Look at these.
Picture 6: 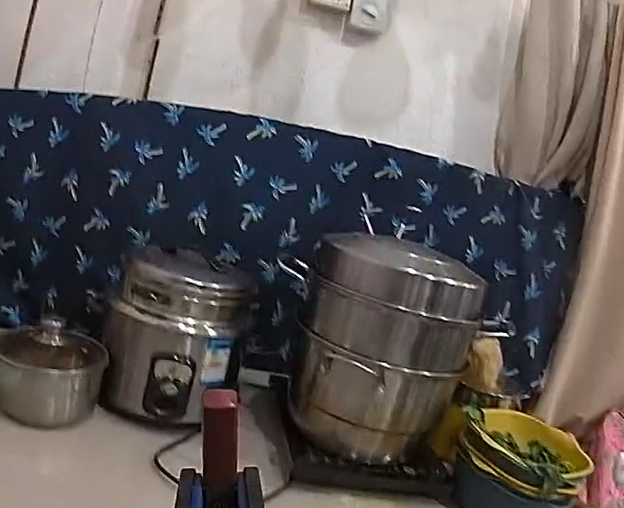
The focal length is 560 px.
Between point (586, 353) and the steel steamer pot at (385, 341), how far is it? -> 610 mm
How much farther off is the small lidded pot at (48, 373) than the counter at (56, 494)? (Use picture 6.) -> 125 mm
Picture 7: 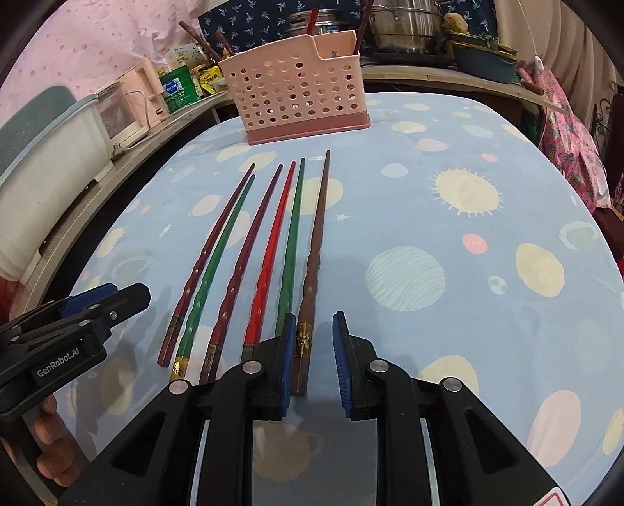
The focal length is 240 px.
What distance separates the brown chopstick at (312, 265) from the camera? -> 158 mm
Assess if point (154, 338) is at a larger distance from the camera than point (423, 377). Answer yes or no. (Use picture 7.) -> Yes
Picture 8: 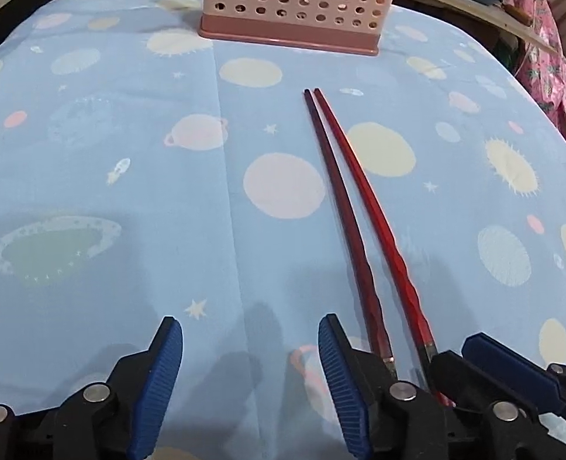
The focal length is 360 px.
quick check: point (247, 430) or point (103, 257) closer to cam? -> Point (247, 430)
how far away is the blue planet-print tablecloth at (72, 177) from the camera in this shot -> 180 mm
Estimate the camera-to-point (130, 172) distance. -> 189 mm
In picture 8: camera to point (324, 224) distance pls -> 192 mm
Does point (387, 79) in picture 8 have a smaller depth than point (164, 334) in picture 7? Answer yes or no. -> No
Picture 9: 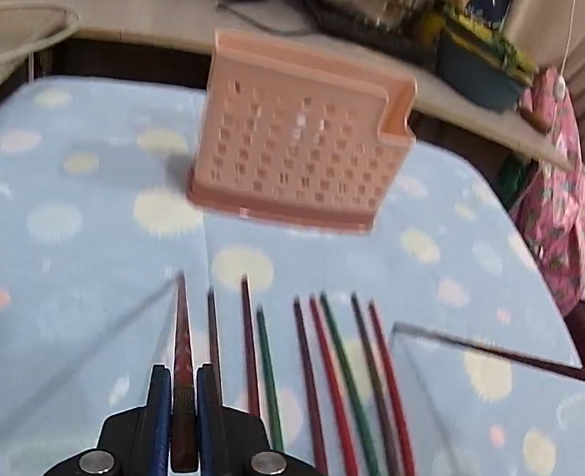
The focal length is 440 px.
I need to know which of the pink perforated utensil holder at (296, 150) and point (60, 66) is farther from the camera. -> Point (60, 66)
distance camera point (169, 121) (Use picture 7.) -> 487 mm
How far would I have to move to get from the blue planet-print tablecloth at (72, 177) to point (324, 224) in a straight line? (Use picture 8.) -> 145 mm
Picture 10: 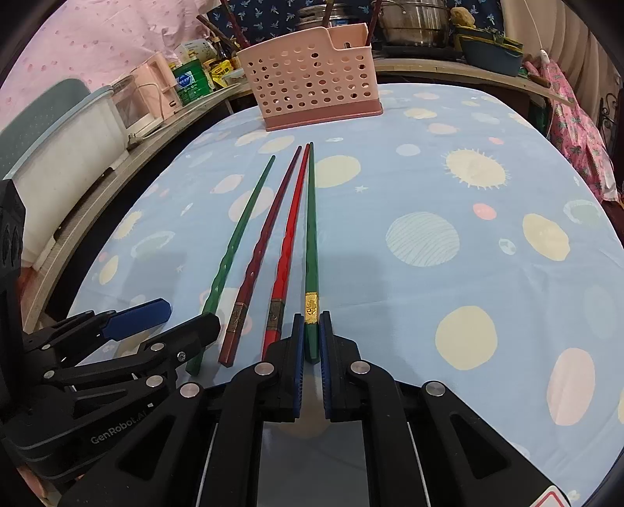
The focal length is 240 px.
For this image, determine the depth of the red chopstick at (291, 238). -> 171 mm
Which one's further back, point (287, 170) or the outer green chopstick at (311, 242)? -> Point (287, 170)
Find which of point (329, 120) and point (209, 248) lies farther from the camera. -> Point (329, 120)
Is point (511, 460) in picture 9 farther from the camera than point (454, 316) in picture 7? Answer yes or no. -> Yes
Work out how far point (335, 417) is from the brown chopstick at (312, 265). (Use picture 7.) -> 95 mm
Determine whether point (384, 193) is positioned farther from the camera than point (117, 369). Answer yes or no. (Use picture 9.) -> Yes
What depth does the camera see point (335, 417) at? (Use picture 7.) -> 99 mm
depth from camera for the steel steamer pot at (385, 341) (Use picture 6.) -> 770 mm
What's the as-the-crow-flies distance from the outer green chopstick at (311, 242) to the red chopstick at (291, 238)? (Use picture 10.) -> 16 mm
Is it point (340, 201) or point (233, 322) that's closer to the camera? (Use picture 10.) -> Point (233, 322)
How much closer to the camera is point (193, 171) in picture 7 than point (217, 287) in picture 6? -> 505 mm
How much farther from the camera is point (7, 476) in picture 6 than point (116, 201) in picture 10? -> 270 mm
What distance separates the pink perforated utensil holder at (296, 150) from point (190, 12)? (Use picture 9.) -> 515 mm
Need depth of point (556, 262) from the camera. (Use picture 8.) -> 213 mm
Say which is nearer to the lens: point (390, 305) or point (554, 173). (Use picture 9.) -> Point (390, 305)
